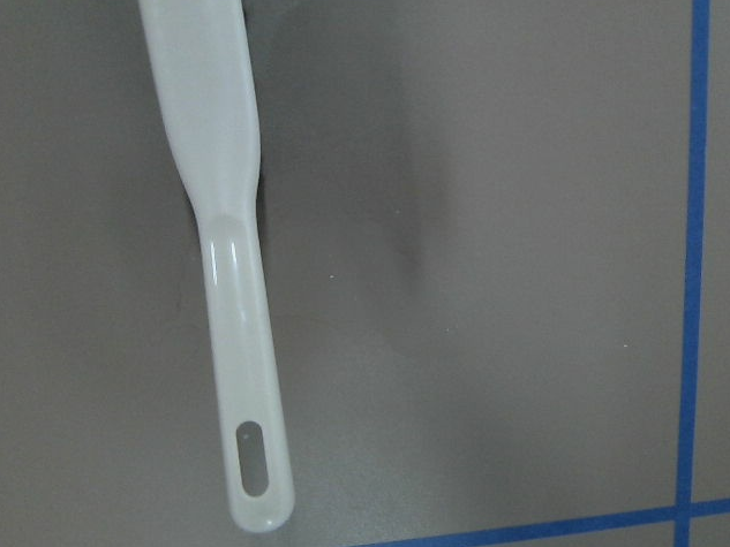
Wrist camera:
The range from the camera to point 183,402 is 28.5 cm.
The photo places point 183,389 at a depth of 28.4 cm.
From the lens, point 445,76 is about 27.2 cm away.
